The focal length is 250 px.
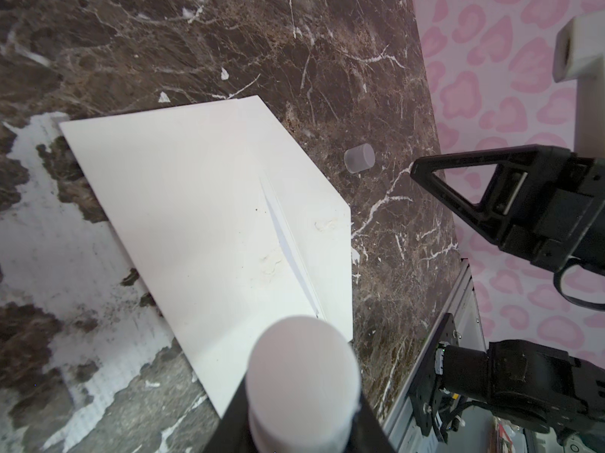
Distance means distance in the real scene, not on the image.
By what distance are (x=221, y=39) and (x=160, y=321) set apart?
7.24 inches

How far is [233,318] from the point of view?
0.167 m

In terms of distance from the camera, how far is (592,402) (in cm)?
27.8

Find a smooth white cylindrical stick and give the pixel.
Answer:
[303,375]

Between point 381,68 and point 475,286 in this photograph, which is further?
point 475,286

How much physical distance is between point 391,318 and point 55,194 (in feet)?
1.099

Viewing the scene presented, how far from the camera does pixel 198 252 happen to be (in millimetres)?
156

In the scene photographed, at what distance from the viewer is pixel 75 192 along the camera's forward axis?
0.388 ft

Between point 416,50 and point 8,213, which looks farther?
point 416,50

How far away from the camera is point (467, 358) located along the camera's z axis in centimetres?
37.0

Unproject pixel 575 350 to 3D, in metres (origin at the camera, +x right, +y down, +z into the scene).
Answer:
(0.580, 0.246, 0.554)

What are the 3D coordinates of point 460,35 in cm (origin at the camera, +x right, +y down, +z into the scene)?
(32.8, -37.2, 53.4)

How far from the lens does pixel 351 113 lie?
0.304 metres

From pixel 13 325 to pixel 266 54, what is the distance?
0.740 ft

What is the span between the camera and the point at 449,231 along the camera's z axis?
542mm

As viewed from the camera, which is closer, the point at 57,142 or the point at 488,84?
the point at 57,142

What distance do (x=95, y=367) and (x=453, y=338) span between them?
0.524 metres

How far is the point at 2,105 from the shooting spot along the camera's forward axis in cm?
10.4
